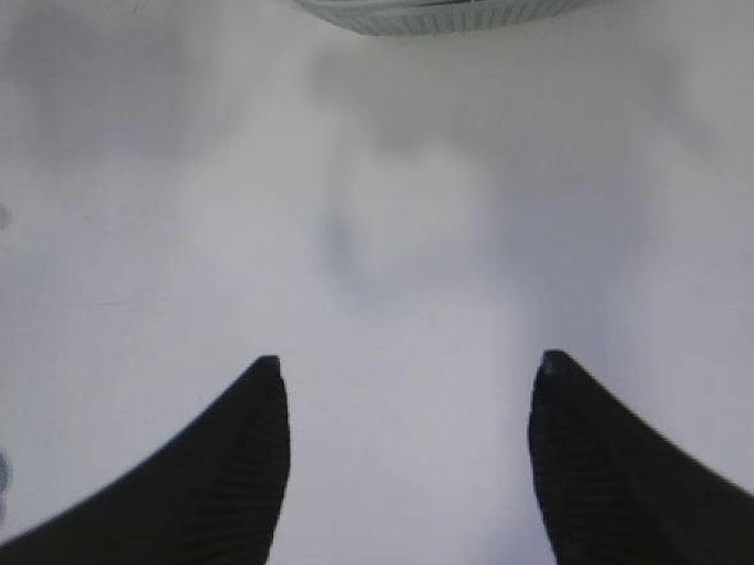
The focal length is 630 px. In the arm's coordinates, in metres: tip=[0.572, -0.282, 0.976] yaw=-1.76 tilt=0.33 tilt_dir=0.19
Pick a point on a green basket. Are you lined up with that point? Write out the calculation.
Green basket: at (447, 5)
Where the gripper would land: (445, 247)
Offset right in the picture ≈ 0.003 m
Offset up in the picture ≈ 0.092 m
Picture right, in the arm's axes = (cos(yaw), sin(yaw)) = (cos(-1.76), sin(-1.76)) = (-0.188, -0.982)
Picture up, in the arm's axes = (-sin(yaw), cos(yaw)) = (0.982, -0.188)
Move = offset right × picture right + offset up × picture up = 0.003 × (-0.188, -0.982) + 0.092 × (0.982, -0.188) = (0.090, -0.020) m
Target = tip + move = (0.572, -0.282) + (0.090, -0.020) = (0.662, -0.302) m
Distance to move = √(0.090² + (-0.020)²) = 0.092 m
Lined up (within 0.02 m)? 0.092 ≥ 0.02, so no
